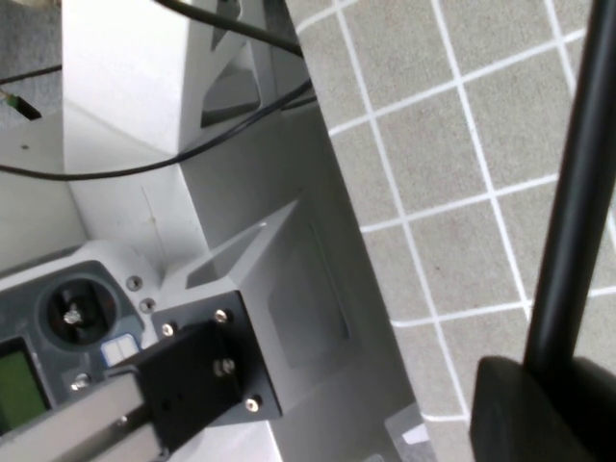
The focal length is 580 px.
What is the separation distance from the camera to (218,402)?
23.1cm

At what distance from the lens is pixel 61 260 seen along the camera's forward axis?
0.945 feet

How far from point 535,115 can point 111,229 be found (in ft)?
0.794

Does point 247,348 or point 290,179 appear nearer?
point 247,348

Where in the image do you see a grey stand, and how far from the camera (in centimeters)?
[242, 250], 29.1 centimeters

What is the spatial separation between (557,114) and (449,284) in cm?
6.4

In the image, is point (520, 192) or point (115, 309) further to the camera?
point (115, 309)

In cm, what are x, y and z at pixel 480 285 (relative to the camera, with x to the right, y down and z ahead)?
(5.8, 1.4, 19.6)

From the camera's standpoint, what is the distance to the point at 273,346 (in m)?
0.249

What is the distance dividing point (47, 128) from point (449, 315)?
25.7cm

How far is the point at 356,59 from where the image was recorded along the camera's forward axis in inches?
7.78

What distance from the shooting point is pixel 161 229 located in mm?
319

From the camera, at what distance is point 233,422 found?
0.245 m

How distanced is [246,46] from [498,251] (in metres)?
0.179

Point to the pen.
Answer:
[577, 192]

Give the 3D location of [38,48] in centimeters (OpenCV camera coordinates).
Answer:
(-35.6, -25.9, 78.2)

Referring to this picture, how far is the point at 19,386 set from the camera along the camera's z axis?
28.3 cm

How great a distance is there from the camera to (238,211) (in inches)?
12.84
